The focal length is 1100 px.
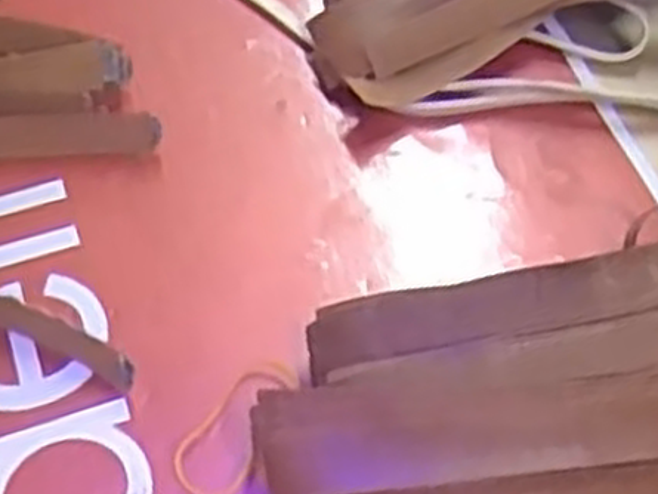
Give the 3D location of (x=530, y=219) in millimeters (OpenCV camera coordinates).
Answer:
(78, -11, 426)

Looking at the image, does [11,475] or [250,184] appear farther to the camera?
[250,184]

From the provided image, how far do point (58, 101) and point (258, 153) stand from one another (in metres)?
0.08

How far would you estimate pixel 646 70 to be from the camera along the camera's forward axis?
0.46m

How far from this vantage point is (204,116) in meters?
0.45

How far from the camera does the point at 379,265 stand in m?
0.41

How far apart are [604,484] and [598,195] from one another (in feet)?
0.42

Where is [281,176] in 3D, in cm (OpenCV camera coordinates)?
(-1.9, -2.8, 43.6)

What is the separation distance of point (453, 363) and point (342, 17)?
0.17 m

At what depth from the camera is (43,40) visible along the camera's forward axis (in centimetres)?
44.4

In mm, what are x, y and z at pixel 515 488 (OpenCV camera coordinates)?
(59, 76, 345)

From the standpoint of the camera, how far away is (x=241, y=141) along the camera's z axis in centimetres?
44.6

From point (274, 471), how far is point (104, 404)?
7.2cm

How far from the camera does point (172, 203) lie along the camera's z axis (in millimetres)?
429

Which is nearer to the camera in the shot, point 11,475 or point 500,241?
point 11,475

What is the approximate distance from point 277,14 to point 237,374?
175mm

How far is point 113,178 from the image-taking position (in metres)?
0.44

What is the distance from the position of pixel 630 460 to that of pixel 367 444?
3.31 inches

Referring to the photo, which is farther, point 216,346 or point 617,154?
point 617,154

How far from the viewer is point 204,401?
38.2cm

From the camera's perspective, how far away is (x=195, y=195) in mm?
431
